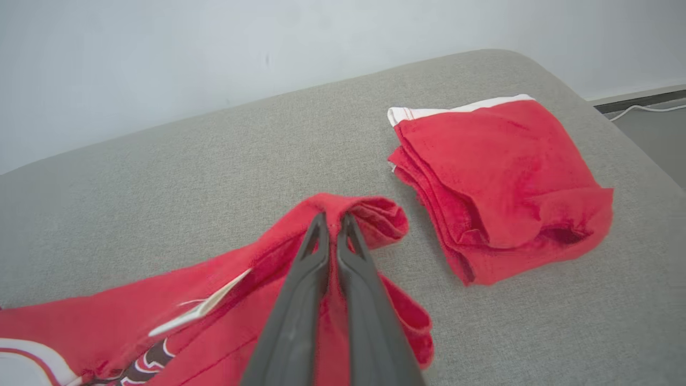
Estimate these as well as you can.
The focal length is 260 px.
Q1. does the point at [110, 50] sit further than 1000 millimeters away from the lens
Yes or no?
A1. no

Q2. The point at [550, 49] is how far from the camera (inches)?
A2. 22.1

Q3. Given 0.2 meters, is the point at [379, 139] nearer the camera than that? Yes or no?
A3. no

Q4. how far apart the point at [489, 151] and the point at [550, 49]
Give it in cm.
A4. 56.0

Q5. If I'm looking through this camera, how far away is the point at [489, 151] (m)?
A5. 0.216

